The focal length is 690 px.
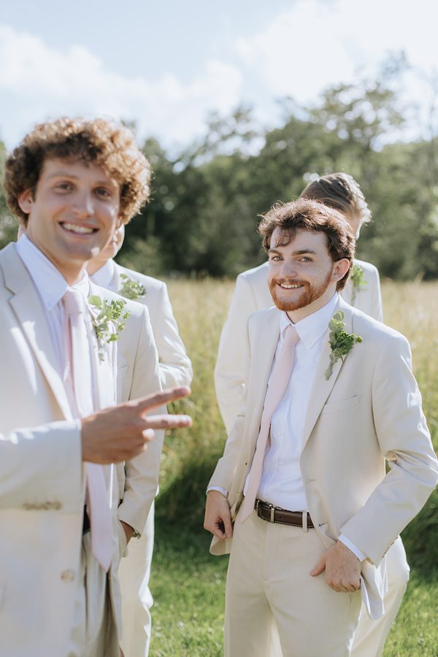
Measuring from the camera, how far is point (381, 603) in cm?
283

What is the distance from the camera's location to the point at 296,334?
309cm

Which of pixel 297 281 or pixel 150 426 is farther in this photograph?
pixel 297 281

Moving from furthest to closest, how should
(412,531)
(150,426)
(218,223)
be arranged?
(218,223) → (412,531) → (150,426)

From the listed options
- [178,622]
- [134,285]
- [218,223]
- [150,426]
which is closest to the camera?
[150,426]

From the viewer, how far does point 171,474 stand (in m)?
7.18

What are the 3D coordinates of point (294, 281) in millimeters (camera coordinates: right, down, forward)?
(330, -206, 3020)

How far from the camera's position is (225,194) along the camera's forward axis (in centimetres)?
4075

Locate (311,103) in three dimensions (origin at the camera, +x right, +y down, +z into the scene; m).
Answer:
(5.24, -12.77, 39.22)

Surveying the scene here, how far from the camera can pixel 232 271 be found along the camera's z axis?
3662cm

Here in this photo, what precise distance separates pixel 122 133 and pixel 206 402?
5.32 metres

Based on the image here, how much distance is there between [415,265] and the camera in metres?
36.5

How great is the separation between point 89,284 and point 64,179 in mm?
479

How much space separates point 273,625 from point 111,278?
2121 mm

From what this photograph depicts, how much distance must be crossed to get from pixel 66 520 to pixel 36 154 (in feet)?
3.76

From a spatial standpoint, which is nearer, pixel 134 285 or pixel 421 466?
pixel 421 466

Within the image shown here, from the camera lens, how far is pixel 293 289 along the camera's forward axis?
3.03m

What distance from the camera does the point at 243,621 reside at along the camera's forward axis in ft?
10.1

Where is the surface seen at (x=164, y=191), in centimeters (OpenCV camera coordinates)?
(-324, -817, 4125)

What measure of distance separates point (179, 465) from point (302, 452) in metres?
4.43

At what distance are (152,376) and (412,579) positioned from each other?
3708 mm

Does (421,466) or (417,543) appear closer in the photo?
(421,466)

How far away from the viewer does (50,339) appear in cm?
213
